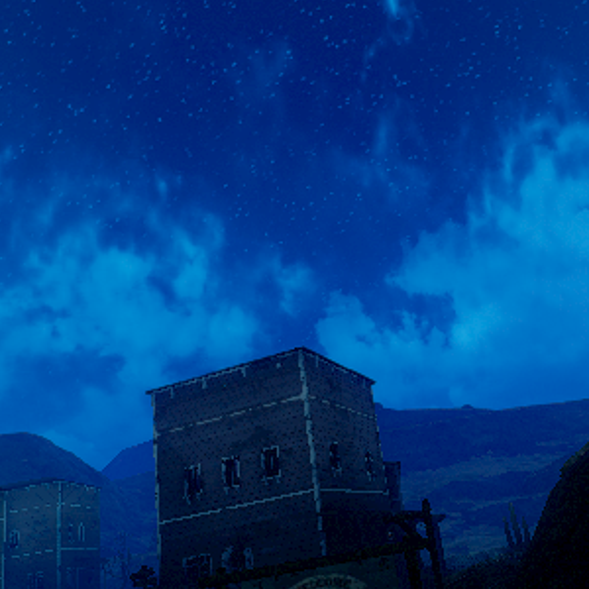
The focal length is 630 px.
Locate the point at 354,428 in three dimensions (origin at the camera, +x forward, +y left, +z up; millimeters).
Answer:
(30847, -3072, -6794)

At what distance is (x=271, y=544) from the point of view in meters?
25.9

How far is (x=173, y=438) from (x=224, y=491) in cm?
384

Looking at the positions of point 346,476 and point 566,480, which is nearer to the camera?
point 566,480

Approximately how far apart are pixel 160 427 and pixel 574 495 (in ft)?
73.3

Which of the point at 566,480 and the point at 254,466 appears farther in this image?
the point at 254,466

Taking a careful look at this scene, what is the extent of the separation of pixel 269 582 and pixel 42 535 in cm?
5837

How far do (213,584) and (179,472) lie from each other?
20.6 m

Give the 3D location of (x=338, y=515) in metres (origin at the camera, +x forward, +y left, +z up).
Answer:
(24.70, -1.83, -8.91)

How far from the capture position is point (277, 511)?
86.1 feet

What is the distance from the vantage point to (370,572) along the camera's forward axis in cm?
942

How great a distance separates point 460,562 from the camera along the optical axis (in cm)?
4630

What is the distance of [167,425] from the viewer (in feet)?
99.9

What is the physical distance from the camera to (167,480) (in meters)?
29.5

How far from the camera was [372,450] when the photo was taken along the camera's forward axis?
32.0m

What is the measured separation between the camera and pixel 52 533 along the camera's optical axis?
6040 cm

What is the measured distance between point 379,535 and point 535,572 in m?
19.4

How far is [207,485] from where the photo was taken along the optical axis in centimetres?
2835

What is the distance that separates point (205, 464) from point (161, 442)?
2718 millimetres

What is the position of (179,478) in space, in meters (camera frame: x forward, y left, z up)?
(29.19, 4.99, -8.41)
